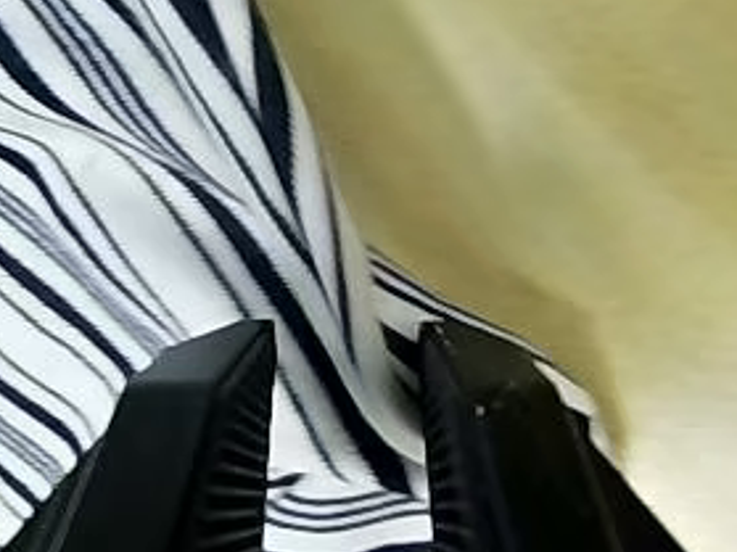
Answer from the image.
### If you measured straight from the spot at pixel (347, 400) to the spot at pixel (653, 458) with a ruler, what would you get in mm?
44mm

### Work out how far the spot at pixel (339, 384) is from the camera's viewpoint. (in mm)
111mm

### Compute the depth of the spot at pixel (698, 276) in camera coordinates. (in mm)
106mm

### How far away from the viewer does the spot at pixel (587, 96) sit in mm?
105mm

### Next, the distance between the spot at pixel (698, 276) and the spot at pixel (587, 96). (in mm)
28mm

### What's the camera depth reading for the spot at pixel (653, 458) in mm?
112mm

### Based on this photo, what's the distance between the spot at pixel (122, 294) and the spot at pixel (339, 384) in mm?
37mm

